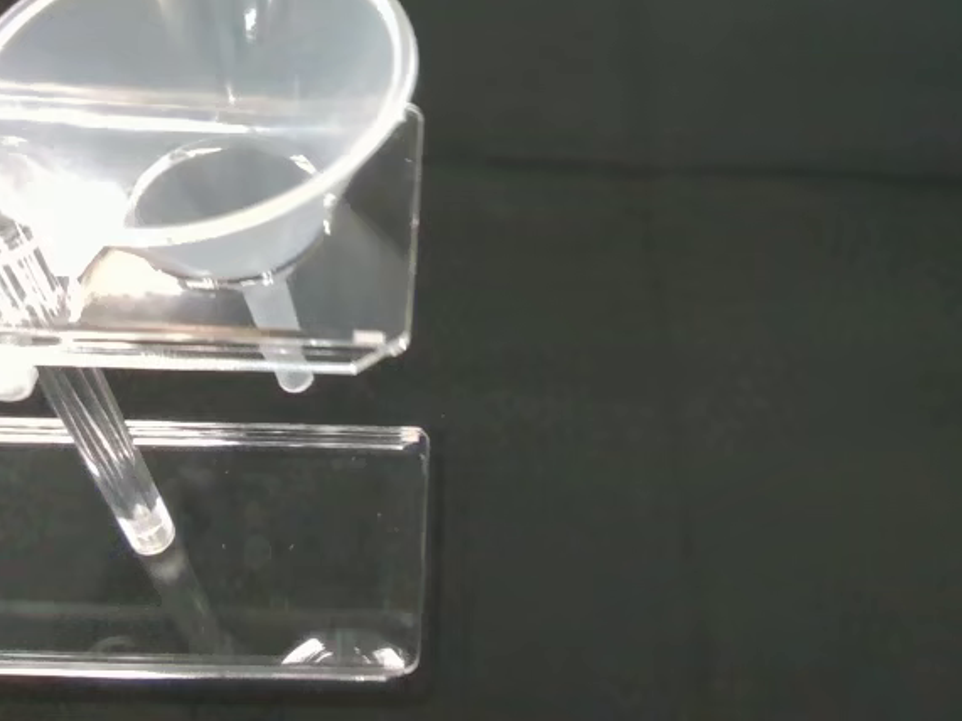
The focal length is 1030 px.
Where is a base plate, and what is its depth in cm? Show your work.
Pixel: (288, 576)
Edge pixels: (183, 675), (187, 422)
Apparent size = √((187 - 183)² + (675 - 422)²) = 253 px
Real size ≈ 10.0 cm
Distance = focal length · real size / apparent size = 1030 · 10.0 / 253 = 40.7 cm
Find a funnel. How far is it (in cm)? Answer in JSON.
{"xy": [184, 98], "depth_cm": 23.6}
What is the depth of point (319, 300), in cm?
22.5
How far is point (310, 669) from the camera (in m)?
0.358
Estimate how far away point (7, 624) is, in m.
0.362
